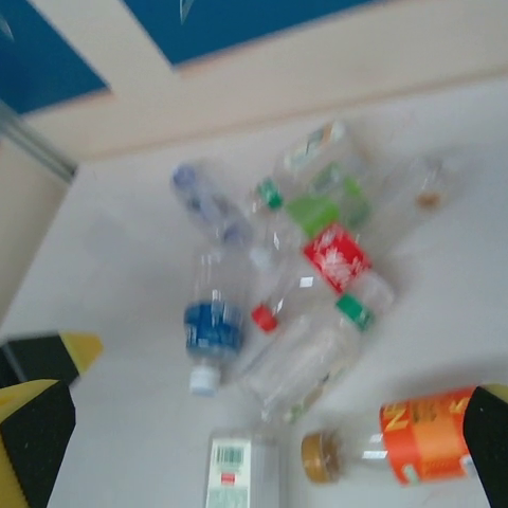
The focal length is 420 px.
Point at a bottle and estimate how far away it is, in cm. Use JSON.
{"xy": [214, 312], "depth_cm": 43.0}
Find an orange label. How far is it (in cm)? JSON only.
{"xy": [425, 443], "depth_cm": 28.8}
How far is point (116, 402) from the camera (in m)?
0.507
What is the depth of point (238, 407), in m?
0.430
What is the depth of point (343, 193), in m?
0.432
